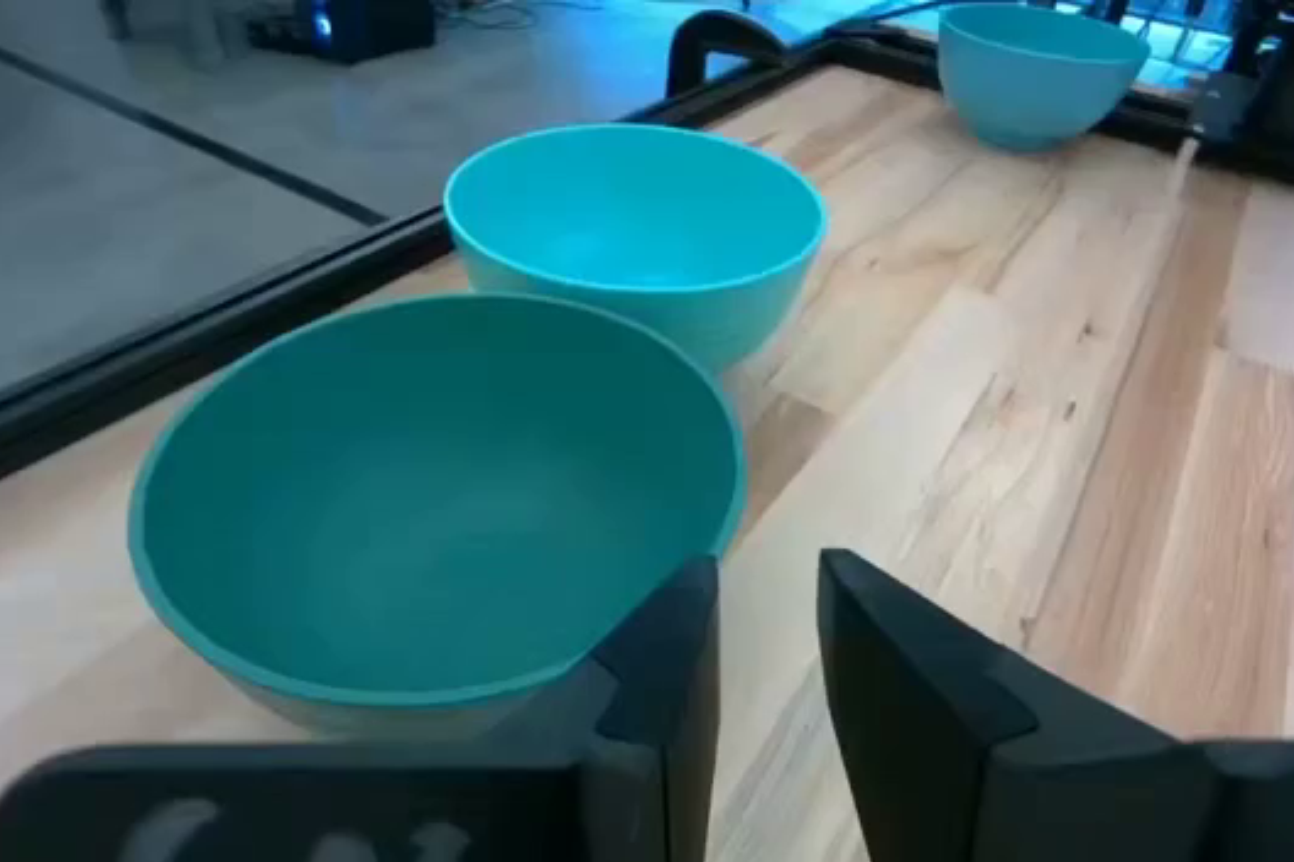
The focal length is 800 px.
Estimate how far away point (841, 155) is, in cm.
56.4
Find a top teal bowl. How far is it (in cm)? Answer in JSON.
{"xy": [1040, 64], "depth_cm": 54.4}
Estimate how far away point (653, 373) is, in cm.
25.1
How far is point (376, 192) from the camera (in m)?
2.340
